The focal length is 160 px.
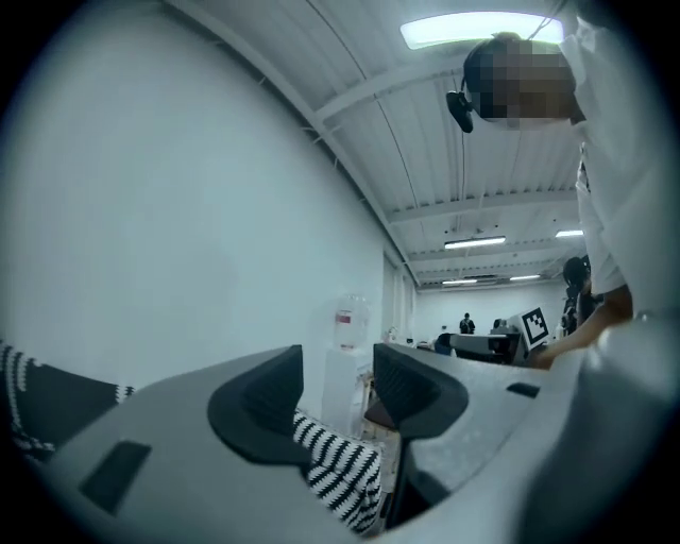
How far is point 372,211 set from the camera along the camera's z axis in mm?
2599

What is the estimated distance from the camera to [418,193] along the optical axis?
2.157 m

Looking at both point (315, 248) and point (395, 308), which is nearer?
point (315, 248)

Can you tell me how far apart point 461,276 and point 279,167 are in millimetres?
6298

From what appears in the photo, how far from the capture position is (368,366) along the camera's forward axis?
1264 millimetres

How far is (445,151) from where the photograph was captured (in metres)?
1.418

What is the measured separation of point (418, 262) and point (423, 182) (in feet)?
9.330

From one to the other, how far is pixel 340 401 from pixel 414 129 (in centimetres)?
263.0

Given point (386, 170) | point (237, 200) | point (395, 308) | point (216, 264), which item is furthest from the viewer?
point (395, 308)

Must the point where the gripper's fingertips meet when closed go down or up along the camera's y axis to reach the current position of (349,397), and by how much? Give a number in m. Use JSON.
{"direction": "down", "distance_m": 0.955}

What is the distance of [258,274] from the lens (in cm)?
88.5

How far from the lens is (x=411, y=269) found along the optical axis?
465.9 centimetres

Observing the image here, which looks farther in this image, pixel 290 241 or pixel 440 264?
pixel 440 264

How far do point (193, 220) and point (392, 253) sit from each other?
3500 millimetres

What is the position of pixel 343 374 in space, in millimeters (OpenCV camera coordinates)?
(31, 848, 1127)

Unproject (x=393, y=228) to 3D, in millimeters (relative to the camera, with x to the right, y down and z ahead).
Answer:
(1017, -724, 2903)

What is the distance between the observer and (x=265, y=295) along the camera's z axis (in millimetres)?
904

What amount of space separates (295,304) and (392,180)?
2008mm

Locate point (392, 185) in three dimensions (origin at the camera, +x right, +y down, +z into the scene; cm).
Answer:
(75.4, -117.1, 208.9)

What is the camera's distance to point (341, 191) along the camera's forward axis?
5.887 feet

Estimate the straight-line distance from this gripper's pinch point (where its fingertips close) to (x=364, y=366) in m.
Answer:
1.365

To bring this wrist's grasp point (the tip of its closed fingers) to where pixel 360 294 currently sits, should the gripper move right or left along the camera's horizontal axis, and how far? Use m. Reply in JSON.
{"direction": "right", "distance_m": 0.249}

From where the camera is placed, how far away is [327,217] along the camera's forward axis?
59.64 inches

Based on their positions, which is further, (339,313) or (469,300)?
(469,300)

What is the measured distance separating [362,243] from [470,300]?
582.6 cm

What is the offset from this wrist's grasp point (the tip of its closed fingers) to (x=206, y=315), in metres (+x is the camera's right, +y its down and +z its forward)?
(-0.641, 0.175, 0.508)

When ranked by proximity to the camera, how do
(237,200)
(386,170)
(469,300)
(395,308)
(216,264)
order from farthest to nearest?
1. (469,300)
2. (395,308)
3. (386,170)
4. (237,200)
5. (216,264)
